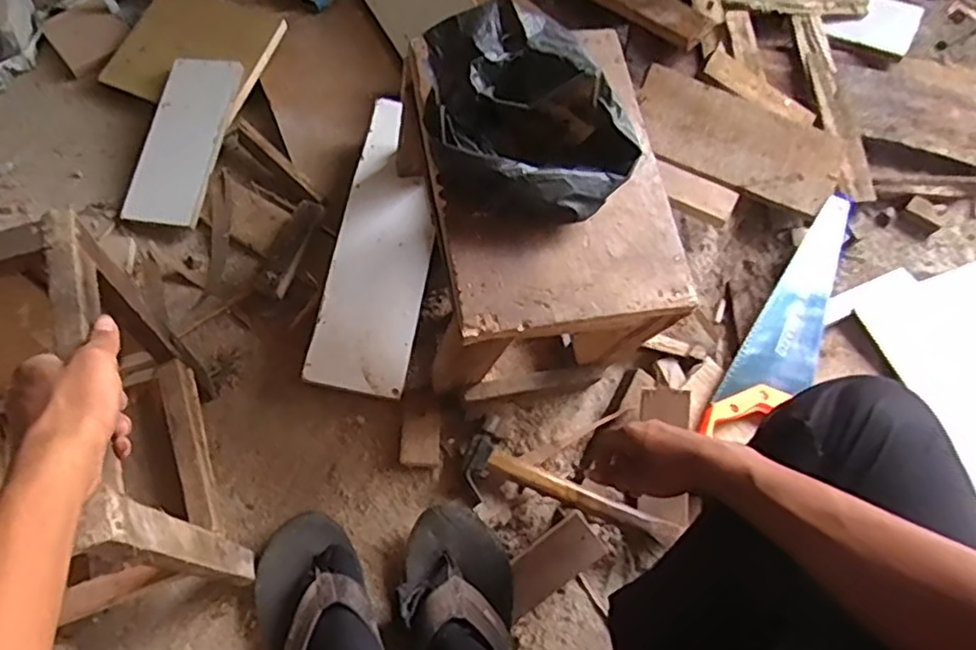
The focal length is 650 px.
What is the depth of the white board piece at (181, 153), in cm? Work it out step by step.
Edges: (211, 60), (156, 224)
True span parallel to the image plane ≈ 24.3 cm
Span in pixels = √((211 - 156)² + (224 - 60)²) = 173 px
Depth = focal length × true span / span in pixels = 650 × 24.3 / 173 = 91.3 cm
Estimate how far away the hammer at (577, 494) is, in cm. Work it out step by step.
Edges: (465, 449), (682, 529)
True span parallel to the image plane ≈ 25.6 cm
Span in pixels = √((682 - 465)² + (529 - 449)²) = 231 px
Depth = focal length × true span / span in pixels = 650 × 25.6 / 231 = 72.0 cm
